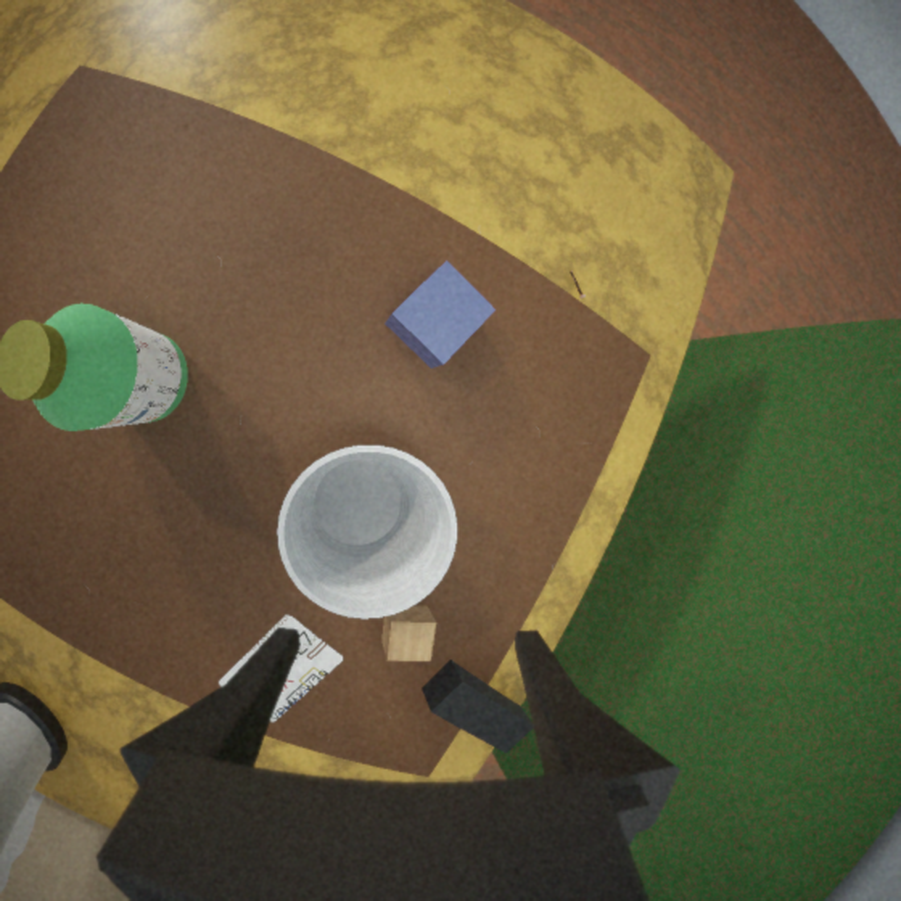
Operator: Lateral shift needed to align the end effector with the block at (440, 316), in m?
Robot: Roughly 0.011 m to the right.
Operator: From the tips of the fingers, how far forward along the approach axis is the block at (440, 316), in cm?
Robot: 16.0 cm forward.
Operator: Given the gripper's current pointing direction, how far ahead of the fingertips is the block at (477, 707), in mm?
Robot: Approx. 149 mm.
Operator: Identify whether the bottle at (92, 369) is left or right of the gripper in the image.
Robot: left
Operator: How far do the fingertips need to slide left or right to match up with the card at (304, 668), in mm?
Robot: Estimate: 89 mm to the left.
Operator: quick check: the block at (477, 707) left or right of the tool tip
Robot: I'd say right.
